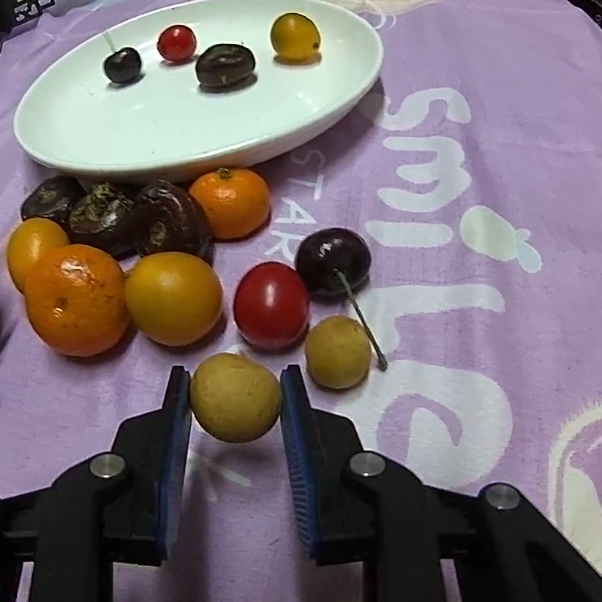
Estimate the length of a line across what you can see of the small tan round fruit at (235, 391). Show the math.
Physical size ≈ 2.3 cm
Opposite edges: (235, 353), (235, 444)
Size in the image = 444 - 353 = 91 px
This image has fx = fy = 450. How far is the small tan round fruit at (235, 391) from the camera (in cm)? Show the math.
Depth = focal length · physical size / size in the image = 450 · 2.3 / 91 = 11.4 cm
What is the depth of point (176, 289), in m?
0.162
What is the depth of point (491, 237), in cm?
18.1
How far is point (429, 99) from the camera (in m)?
0.258
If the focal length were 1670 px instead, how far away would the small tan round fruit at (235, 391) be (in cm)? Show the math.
Depth = focal length · physical size / size in the image = 1670 · 2.3 / 91 = 42.2 cm
